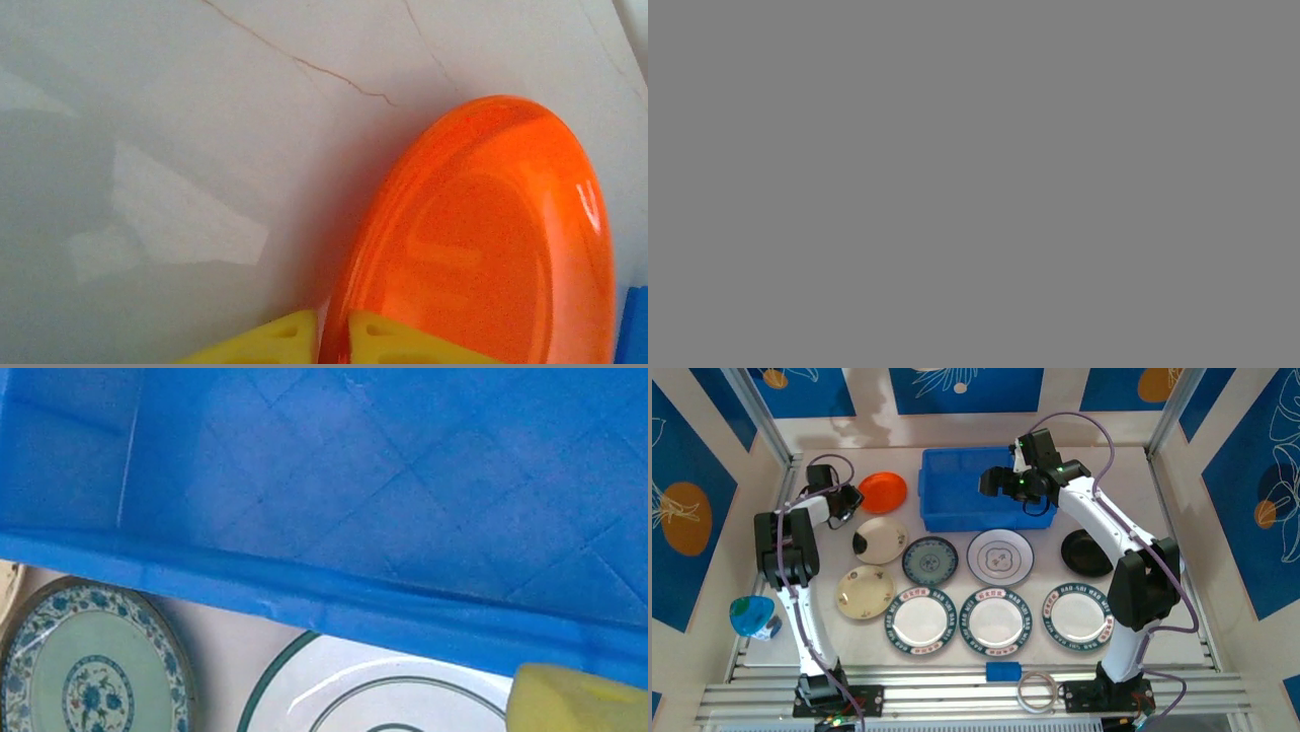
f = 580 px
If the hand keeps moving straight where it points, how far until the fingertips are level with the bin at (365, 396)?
around 20.8 cm
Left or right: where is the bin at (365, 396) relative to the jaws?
right
